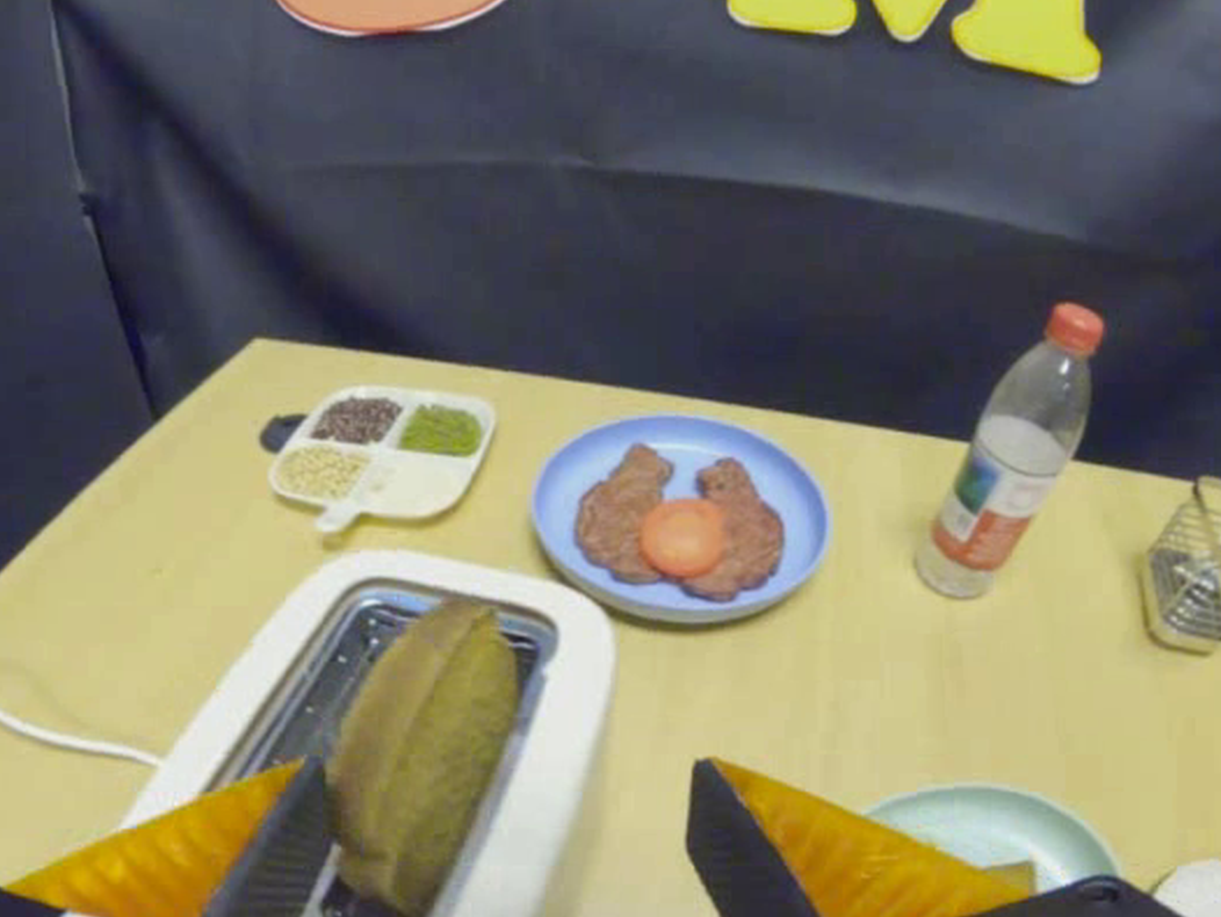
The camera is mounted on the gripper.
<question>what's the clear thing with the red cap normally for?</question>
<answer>It's a plastic bottle, normally used for holding drinks.</answer>
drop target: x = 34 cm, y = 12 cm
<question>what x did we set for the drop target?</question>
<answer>The drop target's x is 34 cm.</answer>
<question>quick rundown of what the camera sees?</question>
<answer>A light wood table in front of a dark cloth backdrop, set with various food items and dishes. Gripper fingers with orange pads show at the bottom edge, and a brownish-green bread-like item sits in a white appliance. Further back there's a divided tray of grains, a plate of meat-like pieces, a bottle and a small wire basket.</answer>
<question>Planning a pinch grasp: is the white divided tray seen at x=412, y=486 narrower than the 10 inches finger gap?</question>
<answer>Yes.</answer>
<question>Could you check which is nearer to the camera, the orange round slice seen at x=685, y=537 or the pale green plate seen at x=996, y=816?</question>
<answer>The pale green plate.</answer>
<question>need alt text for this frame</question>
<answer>Robot gripper over a wooden table with play-style food, a white toaster-like appliance, plates and a plastic bottle.</answer>
